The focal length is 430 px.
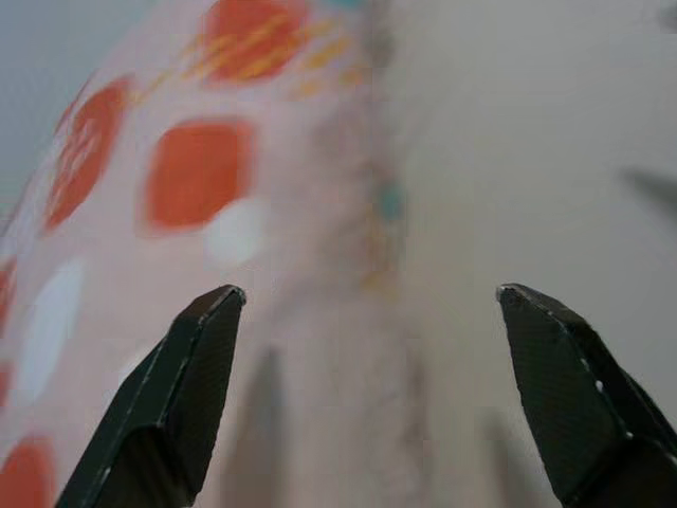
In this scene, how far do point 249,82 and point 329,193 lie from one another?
0.065 m

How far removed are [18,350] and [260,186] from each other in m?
0.130

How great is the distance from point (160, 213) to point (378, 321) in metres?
0.103

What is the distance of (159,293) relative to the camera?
157 millimetres

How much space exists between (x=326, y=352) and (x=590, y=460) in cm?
10.0

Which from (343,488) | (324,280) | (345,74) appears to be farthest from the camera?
(345,74)

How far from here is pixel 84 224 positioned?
20.0cm

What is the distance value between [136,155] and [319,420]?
14.7 cm

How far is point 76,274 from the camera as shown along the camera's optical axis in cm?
18.4

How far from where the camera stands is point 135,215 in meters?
0.179

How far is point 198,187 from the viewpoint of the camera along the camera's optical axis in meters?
0.177

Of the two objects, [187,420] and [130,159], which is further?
[130,159]

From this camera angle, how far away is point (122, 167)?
205 mm

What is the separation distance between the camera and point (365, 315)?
186 mm

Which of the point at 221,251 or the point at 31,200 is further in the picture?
the point at 31,200

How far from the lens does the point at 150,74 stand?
0.246m

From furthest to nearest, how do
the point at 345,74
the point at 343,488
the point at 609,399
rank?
the point at 345,74
the point at 343,488
the point at 609,399

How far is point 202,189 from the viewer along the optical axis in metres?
0.176

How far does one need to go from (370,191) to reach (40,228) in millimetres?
180

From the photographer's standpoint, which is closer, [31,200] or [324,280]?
[324,280]

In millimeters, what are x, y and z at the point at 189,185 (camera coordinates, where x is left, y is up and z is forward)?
(62, 28, 178)

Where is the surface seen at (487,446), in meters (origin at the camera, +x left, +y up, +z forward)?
(-0.061, -0.081, 0.182)

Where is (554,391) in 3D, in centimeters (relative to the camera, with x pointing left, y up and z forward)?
(-4.1, -2.6, 8.3)
